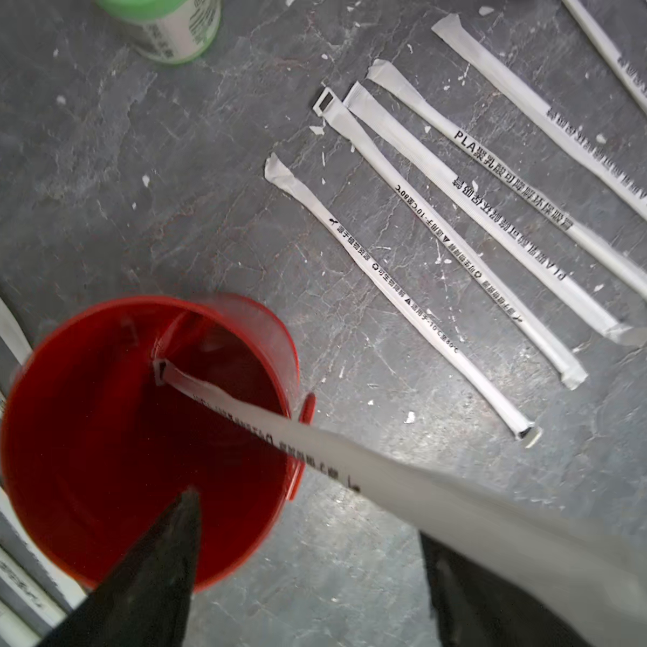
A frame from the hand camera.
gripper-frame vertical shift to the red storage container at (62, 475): Down: 0.025 m
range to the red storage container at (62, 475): 0.135 m
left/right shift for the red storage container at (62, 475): Left: 0.092 m
